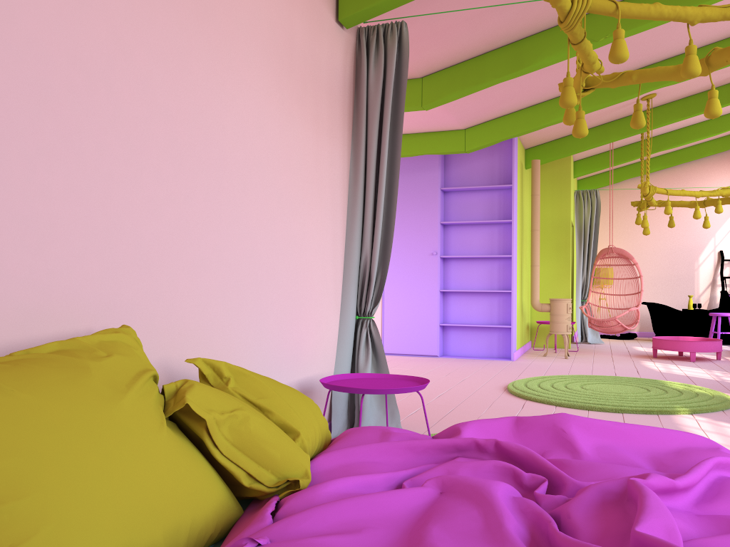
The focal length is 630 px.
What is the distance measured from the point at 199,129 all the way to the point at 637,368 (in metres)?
6.66

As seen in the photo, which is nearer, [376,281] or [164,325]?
[164,325]

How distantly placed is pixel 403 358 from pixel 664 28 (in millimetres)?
4896

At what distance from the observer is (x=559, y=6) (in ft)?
10.7

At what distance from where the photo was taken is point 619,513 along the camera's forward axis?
5.00 feet

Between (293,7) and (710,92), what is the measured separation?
8.48 ft

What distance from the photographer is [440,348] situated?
29.0ft

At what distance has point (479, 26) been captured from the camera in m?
5.18

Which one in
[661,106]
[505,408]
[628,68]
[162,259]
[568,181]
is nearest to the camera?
[162,259]

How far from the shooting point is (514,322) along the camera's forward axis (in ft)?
27.7

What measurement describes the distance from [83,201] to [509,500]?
1.61 meters

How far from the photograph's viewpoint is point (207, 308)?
2735 mm

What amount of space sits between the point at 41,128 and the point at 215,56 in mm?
1065

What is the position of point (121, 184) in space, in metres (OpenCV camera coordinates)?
(-0.86, -0.34, 2.24)

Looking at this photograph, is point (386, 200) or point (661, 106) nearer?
point (386, 200)

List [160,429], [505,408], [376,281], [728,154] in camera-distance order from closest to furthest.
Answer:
[160,429] → [376,281] → [505,408] → [728,154]

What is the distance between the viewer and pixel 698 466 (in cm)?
178

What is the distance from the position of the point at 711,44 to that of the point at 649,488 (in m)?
6.96

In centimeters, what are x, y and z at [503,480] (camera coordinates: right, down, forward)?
(41, 59, 187)

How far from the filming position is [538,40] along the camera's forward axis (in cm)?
556

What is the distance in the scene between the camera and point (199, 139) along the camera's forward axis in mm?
2680

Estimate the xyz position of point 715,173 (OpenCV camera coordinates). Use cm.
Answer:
(687, -211, 1240)

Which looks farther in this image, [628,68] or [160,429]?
[628,68]
